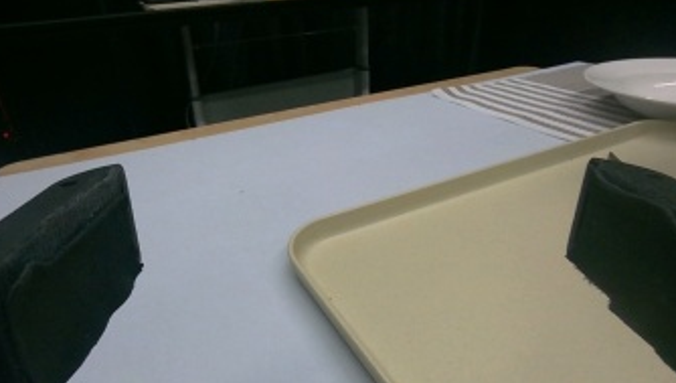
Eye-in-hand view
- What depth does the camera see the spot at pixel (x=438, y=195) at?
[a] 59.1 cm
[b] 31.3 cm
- b
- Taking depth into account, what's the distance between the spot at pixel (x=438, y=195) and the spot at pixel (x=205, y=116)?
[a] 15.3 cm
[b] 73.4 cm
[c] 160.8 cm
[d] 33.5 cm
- c
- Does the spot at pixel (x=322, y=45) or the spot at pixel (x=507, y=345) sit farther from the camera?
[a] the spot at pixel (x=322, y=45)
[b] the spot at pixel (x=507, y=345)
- a
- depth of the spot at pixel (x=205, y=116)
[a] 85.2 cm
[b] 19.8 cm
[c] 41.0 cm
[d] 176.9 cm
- d
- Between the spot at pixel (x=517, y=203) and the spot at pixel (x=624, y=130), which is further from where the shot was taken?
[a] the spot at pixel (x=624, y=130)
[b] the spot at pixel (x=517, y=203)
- a
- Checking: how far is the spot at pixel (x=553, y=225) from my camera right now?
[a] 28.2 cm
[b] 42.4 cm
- a
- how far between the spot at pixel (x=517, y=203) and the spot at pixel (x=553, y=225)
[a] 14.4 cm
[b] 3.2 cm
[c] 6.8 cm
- b
